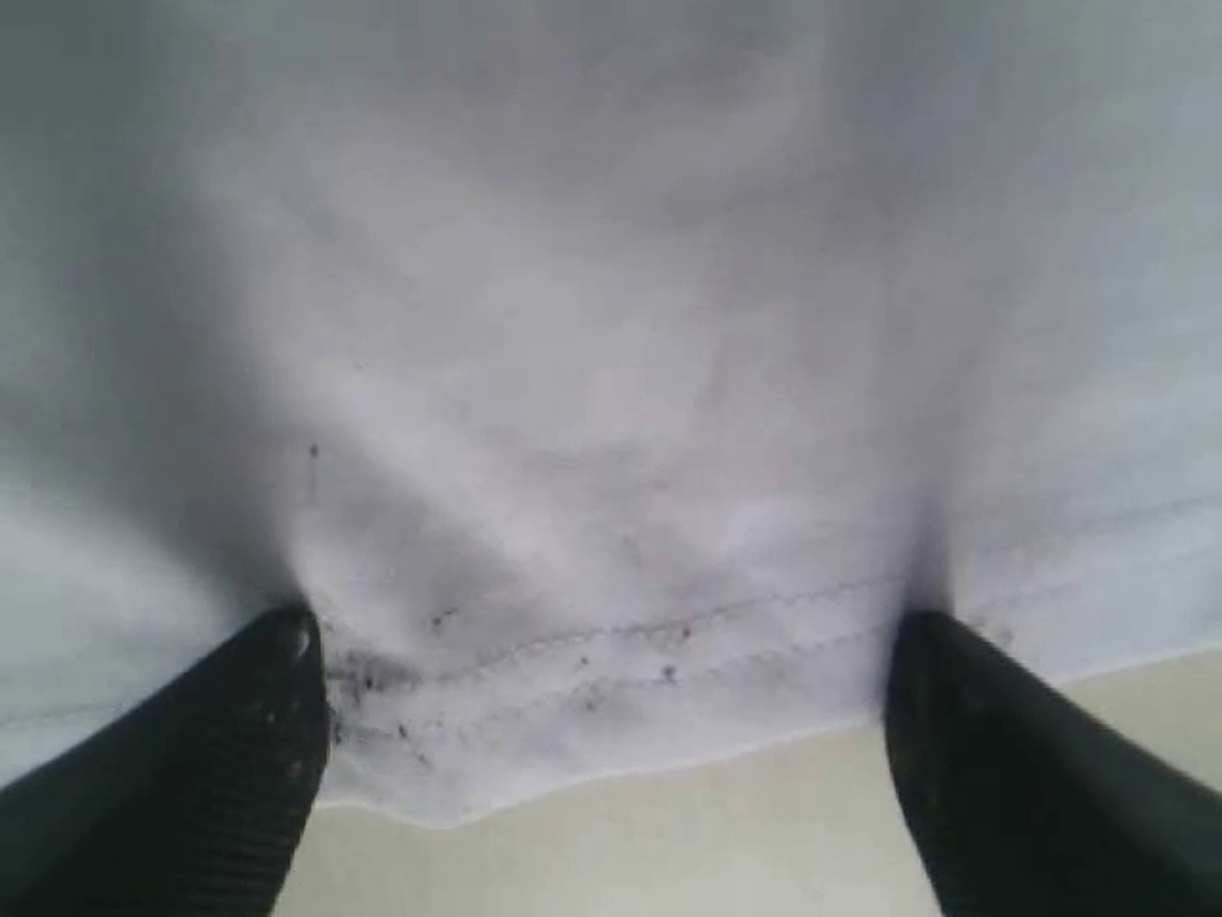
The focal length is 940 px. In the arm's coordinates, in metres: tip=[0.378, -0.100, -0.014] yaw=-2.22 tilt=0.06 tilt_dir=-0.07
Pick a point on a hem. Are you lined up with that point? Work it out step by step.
Hem: pixel (640, 658)
Spot straight below the gripper: (604, 669)
Offset right in the picture ≈ 0.004 m
Offset up in the picture ≈ 0.002 m
Picture right, in the arm's axes = (cos(yaw), sin(yaw)) = (cos(-2.22), sin(-2.22)) = (-0.605, -0.797)
Picture up, in the arm's axes = (-sin(yaw), cos(yaw)) = (0.797, -0.605)
Move = offset right * picture right + offset up * picture up = 0.004 * (-0.605, -0.797) + 0.002 * (0.797, -0.605) = (-0.001, -0.004) m
Goal = tip + move = (0.378, -0.100) + (-0.001, -0.004) = (0.377, -0.104) m
Distance to move = sqrt((-0.001)^2 + (-0.004)^2) = 0.004 m
Lined up (within 0.02 m)? 0.004 < 0.02, so yes
